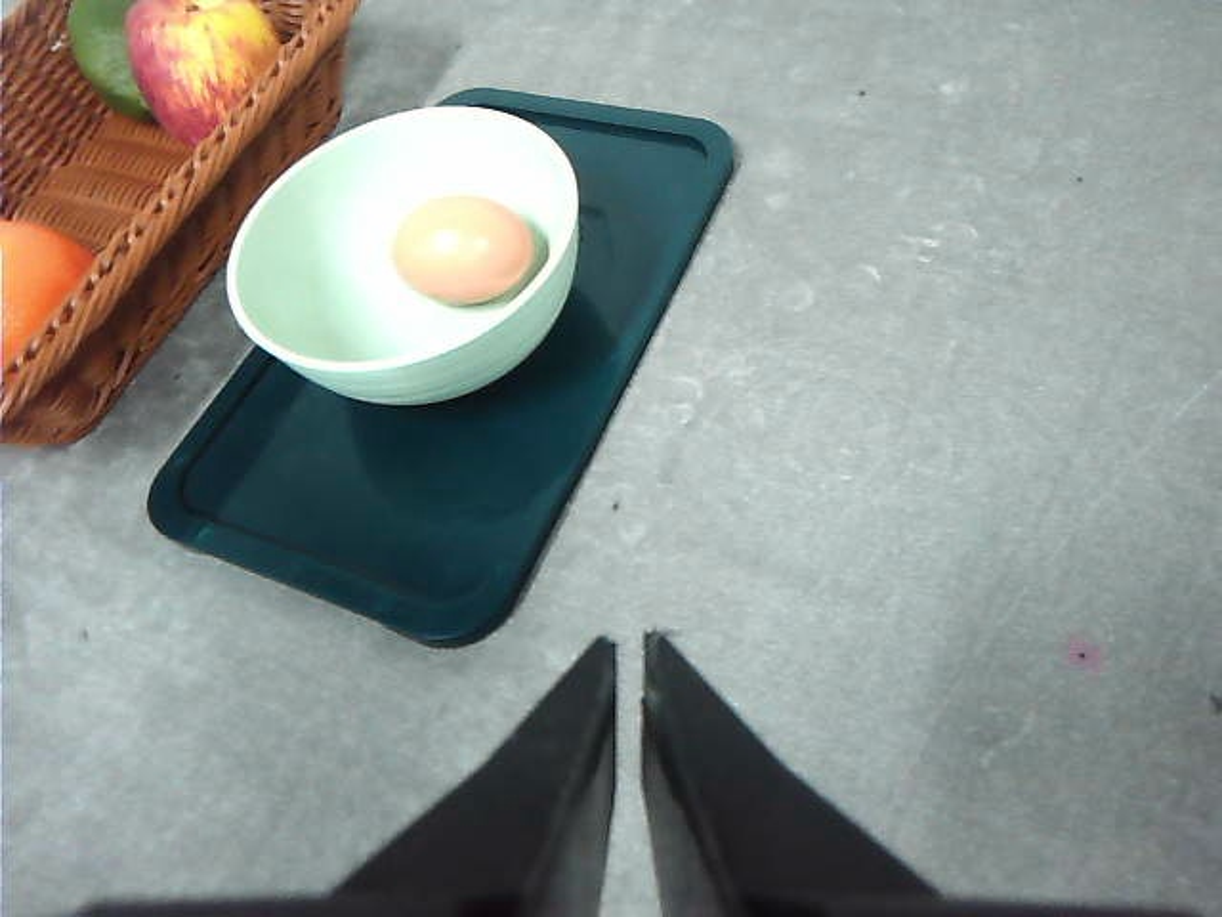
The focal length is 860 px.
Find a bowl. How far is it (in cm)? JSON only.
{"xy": [319, 297], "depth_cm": 34.9}
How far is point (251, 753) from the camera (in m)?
0.292
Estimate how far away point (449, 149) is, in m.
0.357
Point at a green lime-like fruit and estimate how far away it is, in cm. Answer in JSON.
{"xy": [86, 46], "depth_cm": 42.8}
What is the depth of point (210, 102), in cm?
39.8
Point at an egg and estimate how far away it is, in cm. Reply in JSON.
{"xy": [464, 249], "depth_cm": 33.6}
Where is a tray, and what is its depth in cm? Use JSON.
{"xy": [409, 516], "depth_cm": 32.5}
